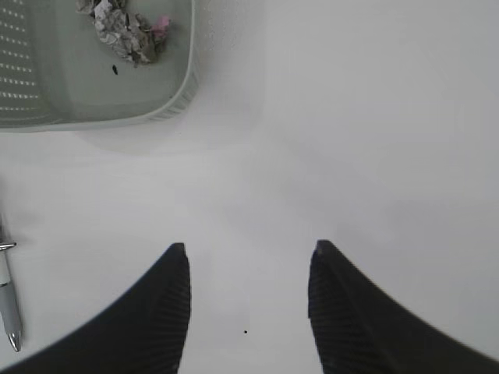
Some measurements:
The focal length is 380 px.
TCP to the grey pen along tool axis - 0.137 metres
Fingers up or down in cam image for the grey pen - down
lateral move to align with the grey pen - left: 0.186 metres
